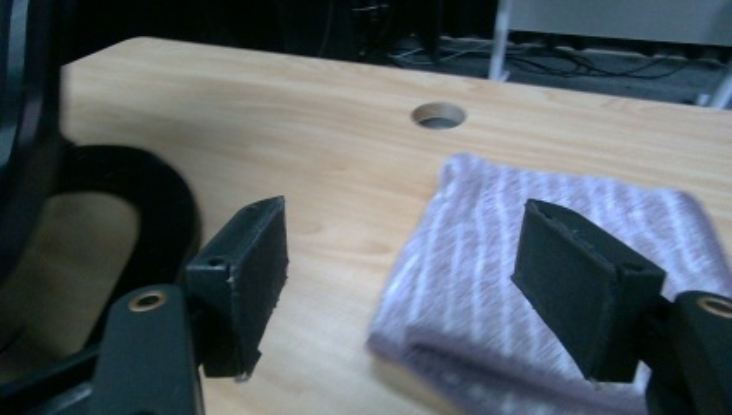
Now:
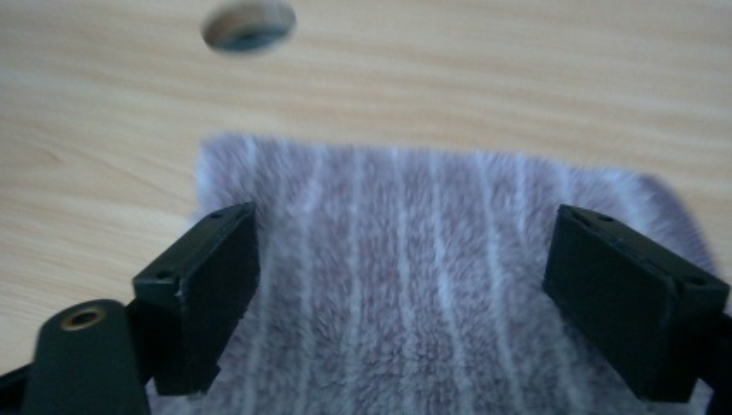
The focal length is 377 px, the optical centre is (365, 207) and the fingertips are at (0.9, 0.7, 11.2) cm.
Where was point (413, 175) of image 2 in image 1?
[550, 182]
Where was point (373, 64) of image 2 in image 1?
[516, 140]
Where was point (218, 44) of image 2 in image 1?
[420, 123]
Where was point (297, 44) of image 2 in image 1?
[469, 127]
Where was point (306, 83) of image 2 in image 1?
[476, 146]
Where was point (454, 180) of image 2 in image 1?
[572, 184]
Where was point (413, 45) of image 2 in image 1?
[540, 133]
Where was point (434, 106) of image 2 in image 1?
[555, 163]
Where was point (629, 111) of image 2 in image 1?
[681, 175]
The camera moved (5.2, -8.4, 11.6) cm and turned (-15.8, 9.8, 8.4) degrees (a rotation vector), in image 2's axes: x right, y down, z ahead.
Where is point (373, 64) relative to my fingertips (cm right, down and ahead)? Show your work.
Match in image 1: (516, 140)
Lens distortion: small
Without the rotation = (516, 140) rotated by (15.8, -9.8, -8.4) degrees = (437, 13)
Parallax in x = 437 - 373 = 64 px
Pixels from centre = 437 - 365 = 72 px
Depth = (focal length × move right - pixels from centre × move ahead) / parallax = (377 × 5.2 - 72 × 11.6) / 64 = (1960.4 - 835.2) / 64 = 1125.2 / 64 = 17.6 cm
Right of the camera = (x - centre x) × depth / focal length = (373 - 365) × 17.6 / 377 = 0.4 cm
Down from the camera = (y - centre y) × depth / focal length = (64 - 207) × 17.6 / 377 = -6.7 cm
From the fingertips = (right, down, depth) - fingertips = (0.4, -6.7, 17.6) - (0.9, 0.7, 11.2) = (-0.5, -7.4, 6.4) cm
Between the fingers? no
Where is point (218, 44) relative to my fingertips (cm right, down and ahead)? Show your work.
Match in image 1: (420, 123)
Lens distortion: small
Without the rotation = (420, 123) rotated by (15.8, -9.8, -8.4) degrees = (335, 2)
Parallax in x = 335 - 218 = 117 px
Pixels from centre = 335 - 365 = -30 px
Depth = (focal length × move right - pixels from centre × move ahead) / parallax = (377 × 5.2 - (-30) × 11.6) / 117 = (1960.4 - (-348)) / 117 = 2308.4 / 117 = 19.7 cm
Right of the camera = (x - centre x) × depth / focal length = (218 - 365) × 19.7 / 377 = -7.7 cm
Down from the camera = (y - centre y) × depth / focal length = (44 - 207) × 19.7 / 377 = -8.5 cm
From the fingertips = (right, down, depth) - fingertips = (-7.7, -8.5, 19.7) - (0.9, 0.7, 11.2) = (-8.6, -9.2, 8.5) cm
Between the fingers? no
